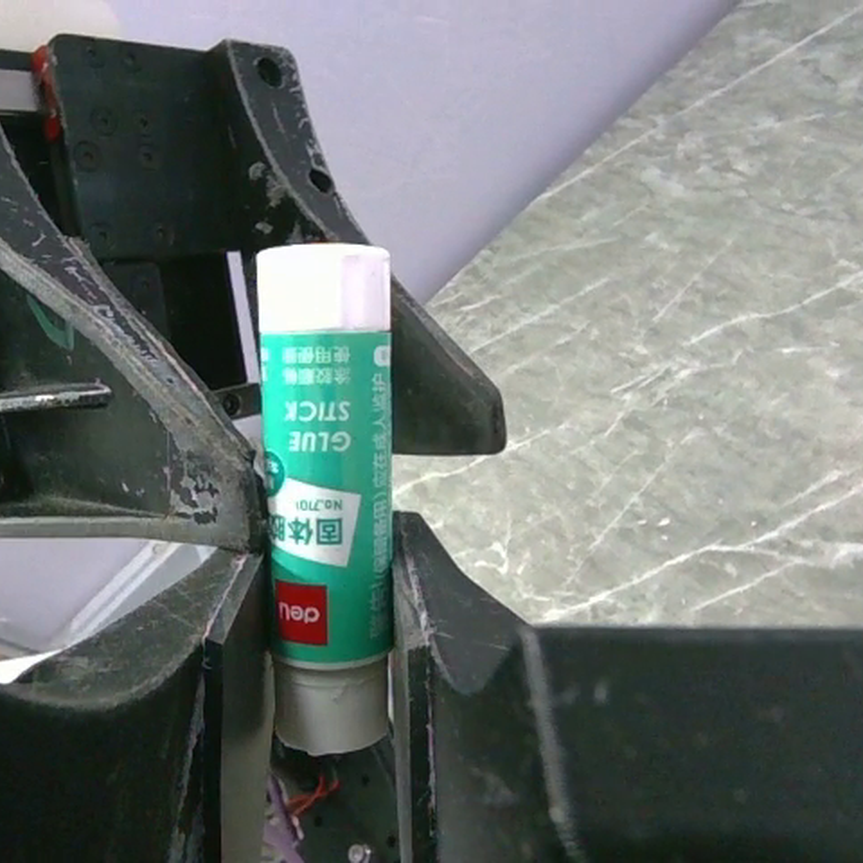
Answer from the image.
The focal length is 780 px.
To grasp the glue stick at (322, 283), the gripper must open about 1.8 centimeters.
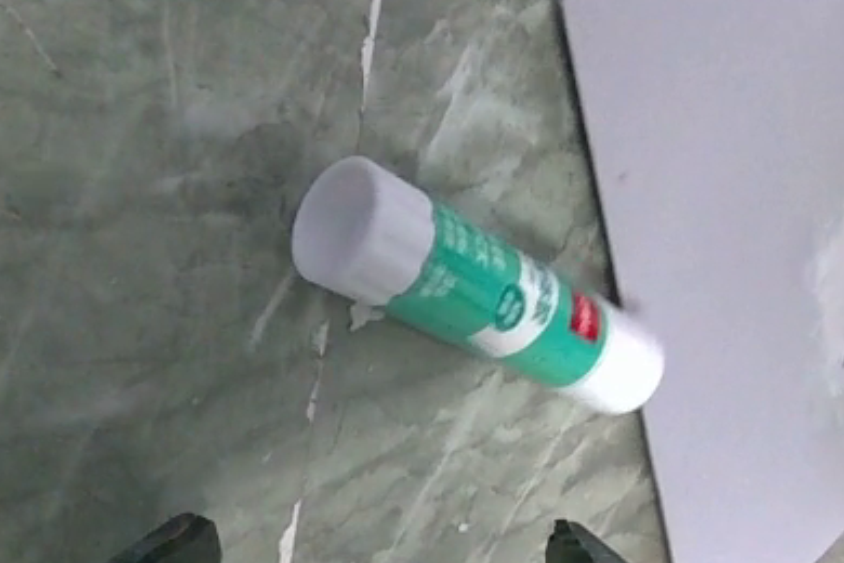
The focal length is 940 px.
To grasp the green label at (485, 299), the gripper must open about 1.7 centimeters.
